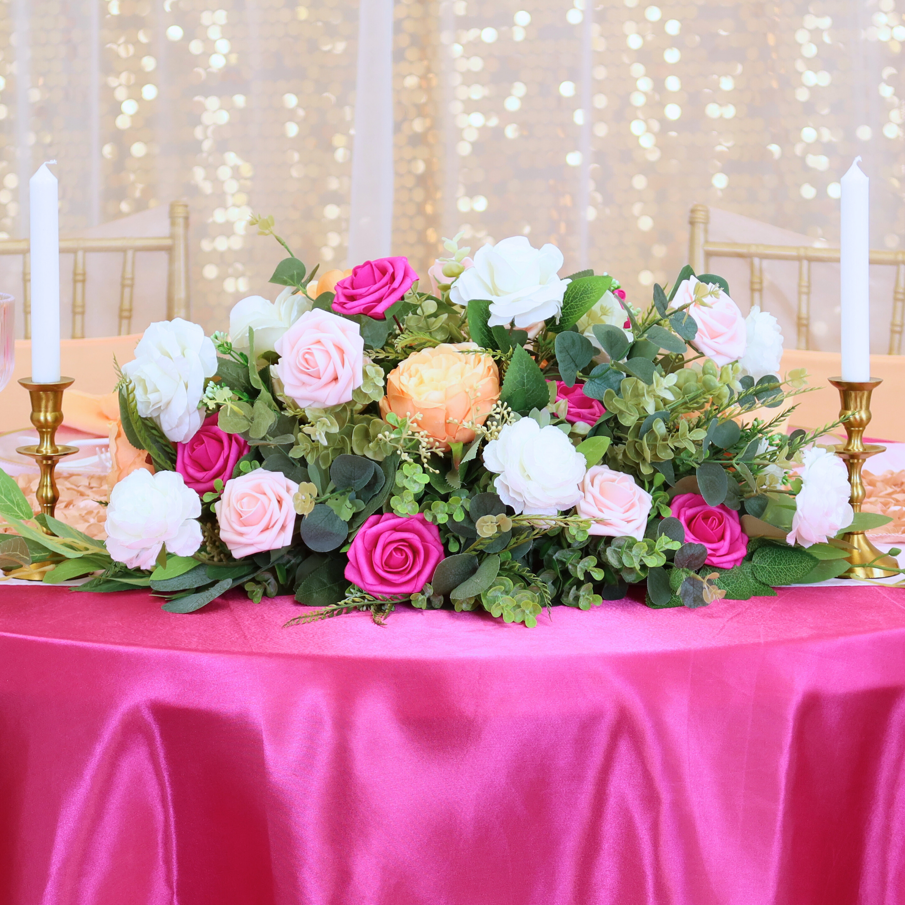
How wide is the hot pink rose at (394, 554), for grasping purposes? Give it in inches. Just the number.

2.9

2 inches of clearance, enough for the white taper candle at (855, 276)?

Yes.

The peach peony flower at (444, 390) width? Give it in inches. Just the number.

3.4

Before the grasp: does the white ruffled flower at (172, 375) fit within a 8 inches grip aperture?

Yes.

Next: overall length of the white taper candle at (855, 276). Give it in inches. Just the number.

6.9

